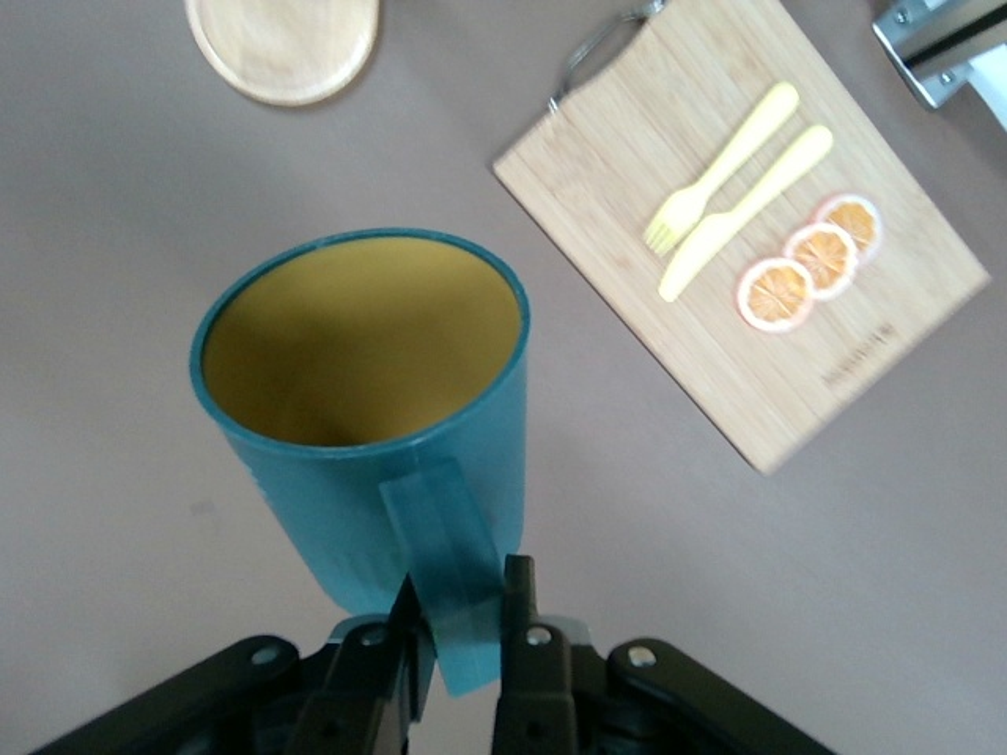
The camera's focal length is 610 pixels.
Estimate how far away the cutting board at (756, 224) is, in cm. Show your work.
Physical size ≈ 32.6 cm
Opposite edges: (612, 61), (885, 370)
Size in the image = √((885 − 612)² + (370 − 61)²) = 412 px
Depth = focal length × physical size / size in the image = 610 × 32.6 / 412 = 48.3 cm
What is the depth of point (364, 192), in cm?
46.9
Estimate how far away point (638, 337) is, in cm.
49.0
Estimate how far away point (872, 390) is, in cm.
50.9
